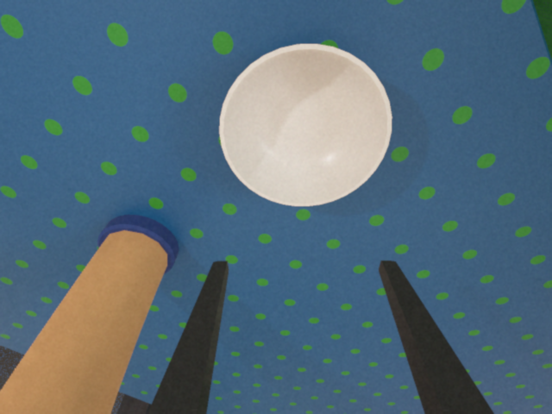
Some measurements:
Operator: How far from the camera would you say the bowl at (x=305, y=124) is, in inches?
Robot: 10.4 inches.
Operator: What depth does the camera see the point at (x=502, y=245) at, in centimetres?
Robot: 34.6 centimetres.
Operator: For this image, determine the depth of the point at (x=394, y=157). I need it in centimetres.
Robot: 28.5 centimetres.
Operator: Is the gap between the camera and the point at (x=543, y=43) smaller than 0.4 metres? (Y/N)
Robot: Y.
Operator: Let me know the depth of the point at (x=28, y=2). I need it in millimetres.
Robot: 221 millimetres.
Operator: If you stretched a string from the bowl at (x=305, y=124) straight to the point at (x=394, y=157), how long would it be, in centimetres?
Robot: 9.2 centimetres.
